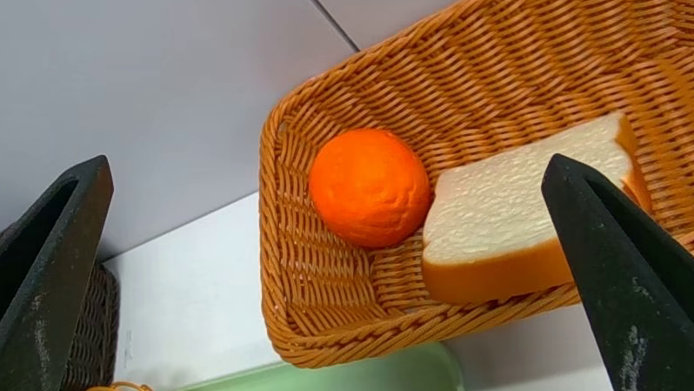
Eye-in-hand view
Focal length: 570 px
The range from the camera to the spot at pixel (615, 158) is 28.2 centimeters.
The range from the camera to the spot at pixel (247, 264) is 48.4 centimeters.
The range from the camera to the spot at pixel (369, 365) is 38.5 centimeters.
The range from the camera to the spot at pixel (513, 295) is 25.4 centimeters.
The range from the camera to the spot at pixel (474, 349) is 36.0 centimeters.
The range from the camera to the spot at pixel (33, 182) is 46.8 centimeters.
